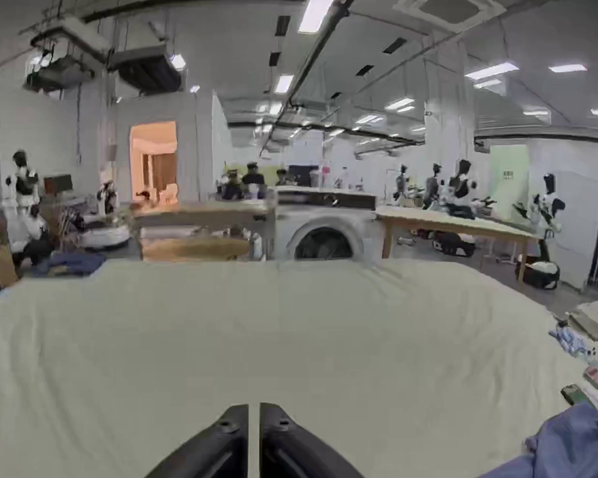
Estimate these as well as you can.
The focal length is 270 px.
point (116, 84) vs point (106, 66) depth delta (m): 0.91
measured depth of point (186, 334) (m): 0.49
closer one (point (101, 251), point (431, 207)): point (101, 251)
